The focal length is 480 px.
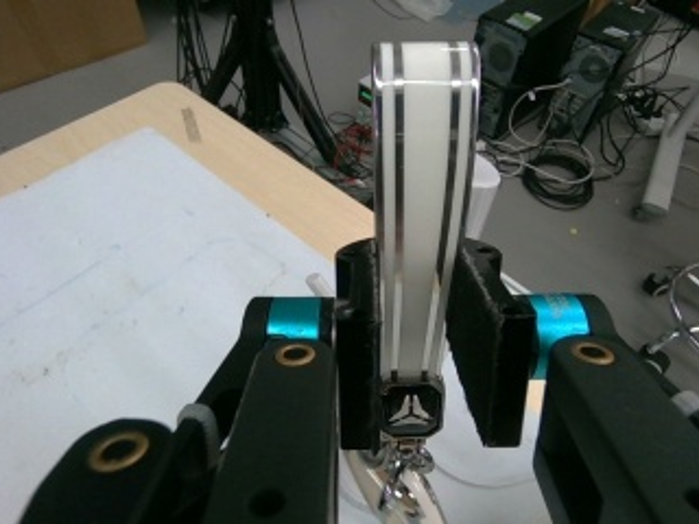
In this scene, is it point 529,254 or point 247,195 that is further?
point 529,254

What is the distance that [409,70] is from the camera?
2.99 inches

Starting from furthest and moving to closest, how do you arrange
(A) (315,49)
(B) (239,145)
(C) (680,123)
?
1. (A) (315,49)
2. (C) (680,123)
3. (B) (239,145)

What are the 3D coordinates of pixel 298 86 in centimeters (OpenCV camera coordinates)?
(-14.5, -50.1, 135.5)

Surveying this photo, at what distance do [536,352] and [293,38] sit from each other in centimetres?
207.5

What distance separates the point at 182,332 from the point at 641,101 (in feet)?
5.825

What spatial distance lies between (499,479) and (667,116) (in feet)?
5.575

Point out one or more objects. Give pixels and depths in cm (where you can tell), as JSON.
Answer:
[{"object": "metal clip", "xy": [398, 481]}, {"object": "white strap", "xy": [424, 186], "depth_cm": 8.3}, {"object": "black square clasp", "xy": [411, 411], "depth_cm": 11.2}]

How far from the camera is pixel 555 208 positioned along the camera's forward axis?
133.9 centimetres

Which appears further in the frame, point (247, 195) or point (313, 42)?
point (313, 42)

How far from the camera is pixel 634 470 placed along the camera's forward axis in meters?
0.048

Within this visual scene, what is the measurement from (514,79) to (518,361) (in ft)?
4.773

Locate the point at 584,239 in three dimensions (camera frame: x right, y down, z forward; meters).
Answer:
(0.641, -0.063, 1.272)

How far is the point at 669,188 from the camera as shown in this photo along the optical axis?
1.299m

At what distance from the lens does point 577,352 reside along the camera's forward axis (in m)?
0.067

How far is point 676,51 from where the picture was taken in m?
1.865

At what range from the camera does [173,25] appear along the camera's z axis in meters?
1.934

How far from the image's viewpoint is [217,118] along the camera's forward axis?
0.555 metres
